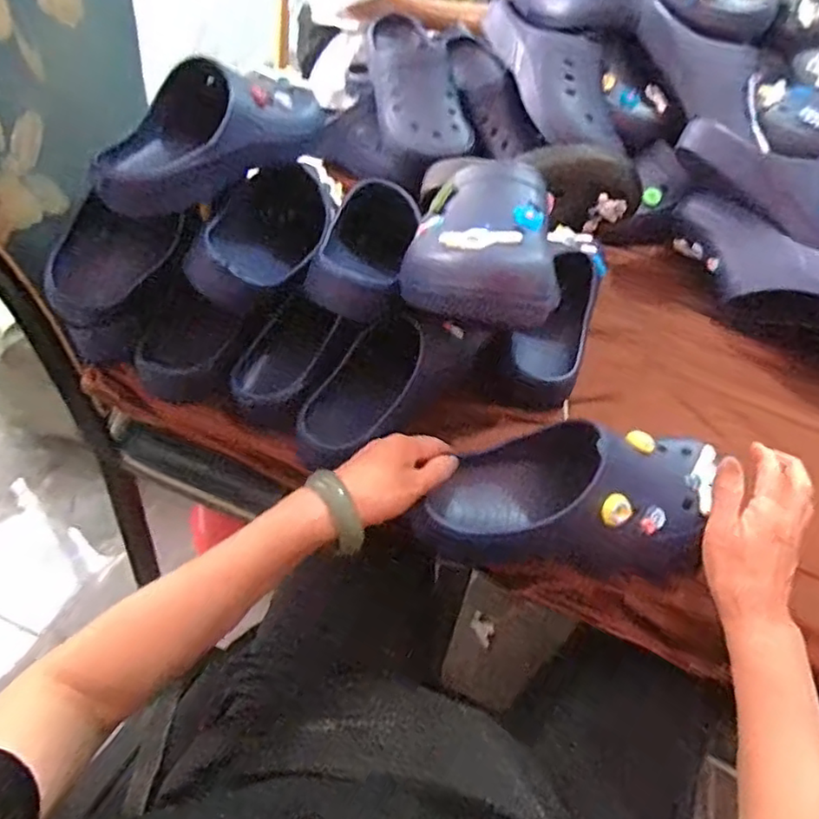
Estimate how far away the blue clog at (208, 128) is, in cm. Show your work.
Edges: (95, 193), (306, 88)
Actual size ≈ 21.8 cm
Apparent size = √((306 - 95)² + (193 - 88)²) = 236 px
Focal length ≈ 640 px
Depth = focal length × actual size / apparent size = 640 × 21.8 / 236 = 59.1 cm
